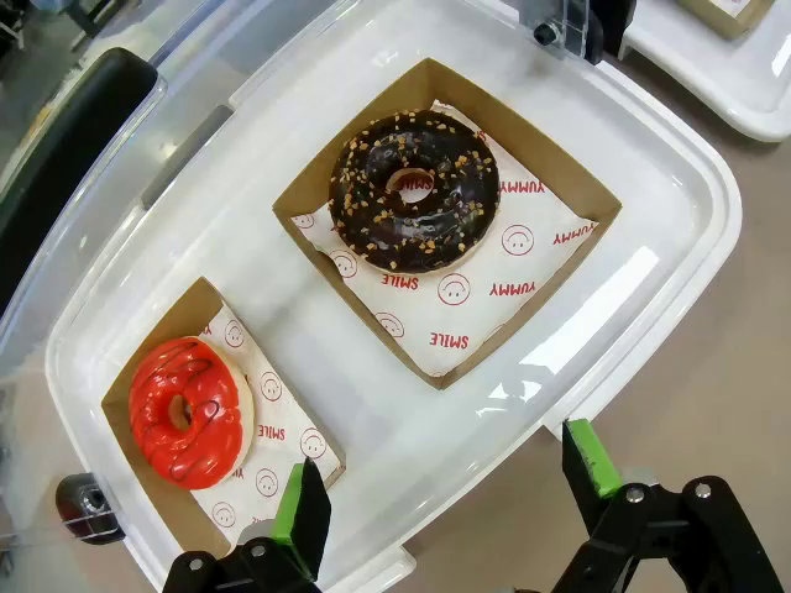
- Which way must the red-glazed donut at (195, 456) move to reach the tray at (418, 445), left or right?
- Right
- Is the chocolate donut at (422, 235) found to the left or right of the red-glazed donut at (195, 456) in this wrist-cam image?
- Right
- Considering only the vertical axis of the image, is the tray at (418, 445) down or up from the chocolate donut at (422, 235)?
- Down
- In the image, to move the chocolate donut at (422, 235) to the red-glazed donut at (195, 456), is the direction down or up?
- Down
- Is the chocolate donut at (422, 235) small enough across to fit between gripper fingers set to 5 centimetres? (yes/no)
- No
